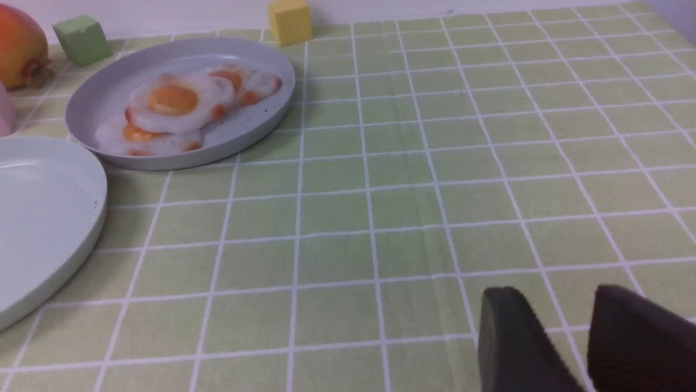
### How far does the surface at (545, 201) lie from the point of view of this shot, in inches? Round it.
13 in

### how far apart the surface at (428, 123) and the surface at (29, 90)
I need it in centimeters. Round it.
38 cm

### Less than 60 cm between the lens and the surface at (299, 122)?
yes

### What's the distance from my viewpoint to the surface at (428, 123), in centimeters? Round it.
40 cm

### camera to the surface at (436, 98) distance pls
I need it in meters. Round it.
0.43 m

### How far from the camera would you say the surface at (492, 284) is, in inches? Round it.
11 in

